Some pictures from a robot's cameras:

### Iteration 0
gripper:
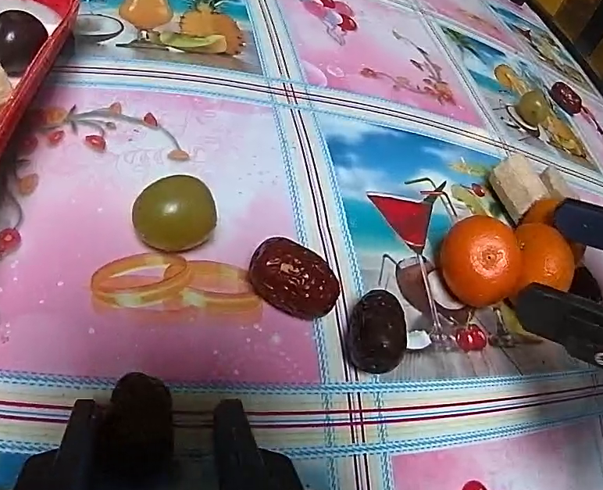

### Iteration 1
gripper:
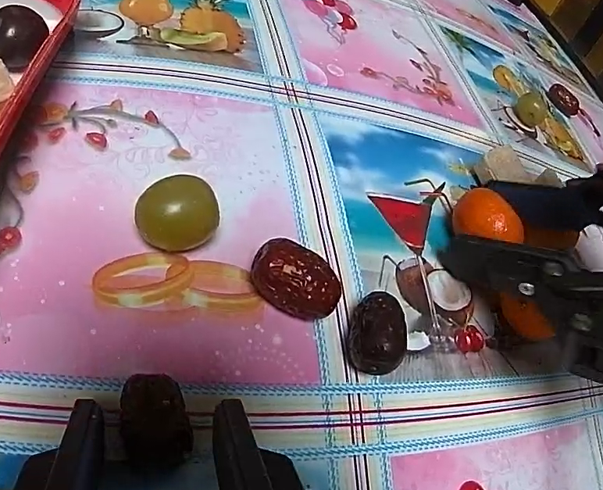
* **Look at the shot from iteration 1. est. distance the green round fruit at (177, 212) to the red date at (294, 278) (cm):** 4.1
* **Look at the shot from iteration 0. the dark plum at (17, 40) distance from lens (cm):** 15.6
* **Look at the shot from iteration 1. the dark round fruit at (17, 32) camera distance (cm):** 15.4
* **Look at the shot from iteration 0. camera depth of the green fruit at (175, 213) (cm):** 14.2
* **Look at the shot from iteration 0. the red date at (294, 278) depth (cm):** 14.6
